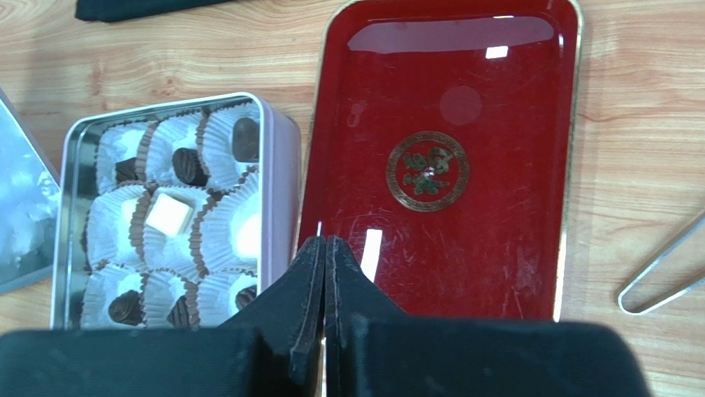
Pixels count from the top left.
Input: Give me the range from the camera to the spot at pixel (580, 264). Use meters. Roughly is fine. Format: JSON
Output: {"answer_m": 0.28}
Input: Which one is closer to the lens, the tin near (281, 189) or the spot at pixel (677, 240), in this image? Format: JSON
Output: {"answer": "spot at pixel (677, 240)"}
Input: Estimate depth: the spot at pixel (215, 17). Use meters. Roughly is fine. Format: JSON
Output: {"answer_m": 0.39}
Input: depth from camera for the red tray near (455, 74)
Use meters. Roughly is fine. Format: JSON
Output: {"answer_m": 0.31}
